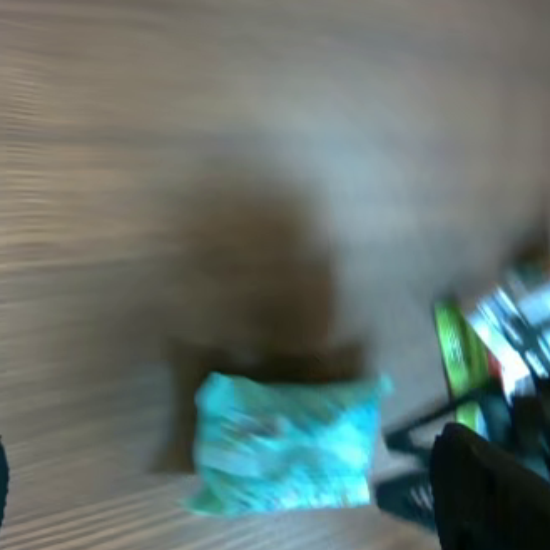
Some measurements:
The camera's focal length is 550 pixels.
Operator: Determine how far the end effector tips are from the pale green packet.
Robot: The distance from the fingertips to the pale green packet is 19.9 cm.
